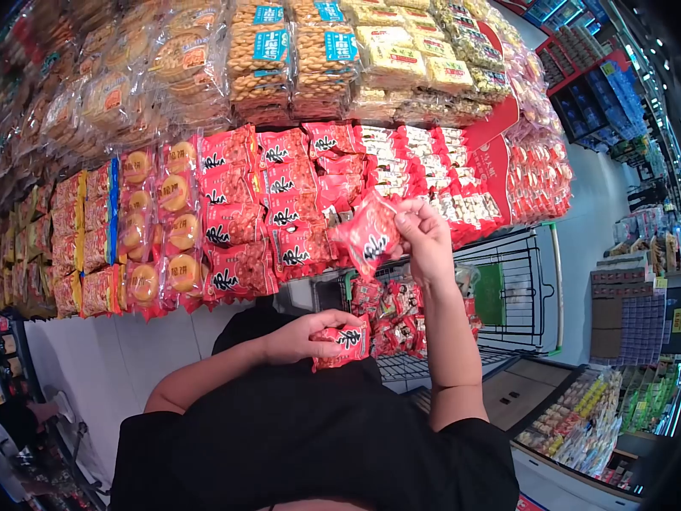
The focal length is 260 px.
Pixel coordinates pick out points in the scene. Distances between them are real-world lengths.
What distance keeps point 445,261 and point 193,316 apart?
54.21 inches

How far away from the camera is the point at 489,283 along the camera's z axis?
98.2 cm

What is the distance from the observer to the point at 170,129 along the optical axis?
323 mm

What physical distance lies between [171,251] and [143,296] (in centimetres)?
8.6

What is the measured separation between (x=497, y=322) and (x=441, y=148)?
81.3cm

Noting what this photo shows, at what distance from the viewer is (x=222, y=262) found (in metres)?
0.335

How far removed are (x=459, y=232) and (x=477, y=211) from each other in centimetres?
6.6

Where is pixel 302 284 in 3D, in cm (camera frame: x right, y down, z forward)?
(-21.5, 16.6, 146.0)

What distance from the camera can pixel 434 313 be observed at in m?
0.358

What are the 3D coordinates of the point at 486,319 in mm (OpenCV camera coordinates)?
(643, 279, 993)

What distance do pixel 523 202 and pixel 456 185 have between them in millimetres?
245

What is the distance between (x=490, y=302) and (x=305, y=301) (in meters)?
0.965

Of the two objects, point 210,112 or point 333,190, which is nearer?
point 210,112

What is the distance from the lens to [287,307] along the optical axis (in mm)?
1402

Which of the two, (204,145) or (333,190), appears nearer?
(204,145)

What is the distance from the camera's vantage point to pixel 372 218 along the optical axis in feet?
1.076

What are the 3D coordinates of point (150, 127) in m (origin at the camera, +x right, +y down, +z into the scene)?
(-0.281, -0.192, 0.278)

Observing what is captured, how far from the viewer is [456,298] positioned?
0.329 m

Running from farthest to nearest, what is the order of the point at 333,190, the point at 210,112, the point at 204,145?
the point at 333,190 > the point at 204,145 > the point at 210,112

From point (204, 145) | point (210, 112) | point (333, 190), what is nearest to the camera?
point (210, 112)

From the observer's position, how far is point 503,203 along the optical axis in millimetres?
502

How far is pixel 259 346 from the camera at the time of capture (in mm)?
331
